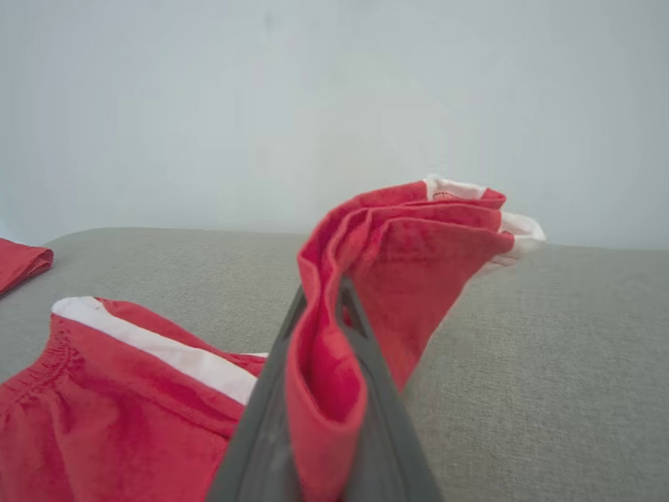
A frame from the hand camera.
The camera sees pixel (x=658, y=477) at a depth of 14.1 cm.
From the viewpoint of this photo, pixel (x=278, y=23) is 50.6 cm away.
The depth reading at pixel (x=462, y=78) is 45.5 cm.
